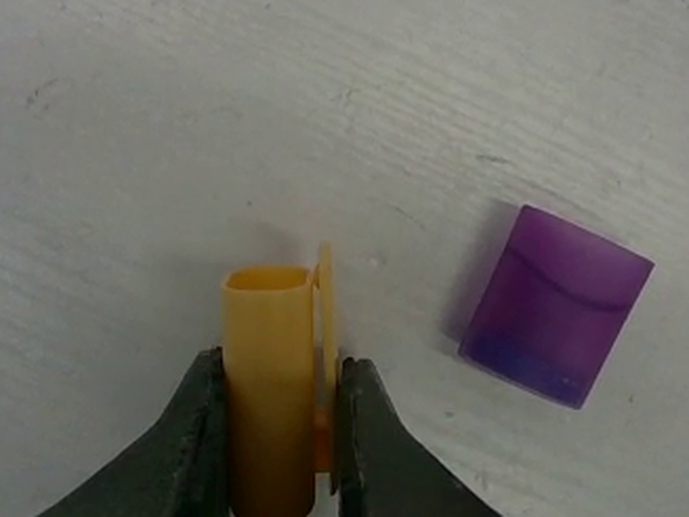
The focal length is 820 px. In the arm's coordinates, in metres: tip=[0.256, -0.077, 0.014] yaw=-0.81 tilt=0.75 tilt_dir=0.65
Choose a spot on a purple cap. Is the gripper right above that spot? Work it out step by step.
Purple cap: pixel (564, 286)
Spot straight below the gripper: (306, 381)
Offset right in the image ≈ 0.045 m
Offset up in the image ≈ 0.018 m
Image right, in the arm's axes = (cos(yaw), sin(yaw)) = (cos(-0.81), sin(-0.81)) = (0.689, -0.724)
Image up, in the arm's axes = (-sin(yaw), cos(yaw)) = (0.724, 0.689)
Move = offset right · image right + offset up · image up = 0.045 · (0.689, -0.724) + 0.018 · (0.724, 0.689) = (0.044, -0.020) m
New position = tip + move = (0.256, -0.077) + (0.044, -0.020) = (0.300, -0.097) m
Distance to move = √(0.044² + (-0.020)²) = 0.048 m
Lined up (within 0.02 m)? 0.048 ≥ 0.02, so no
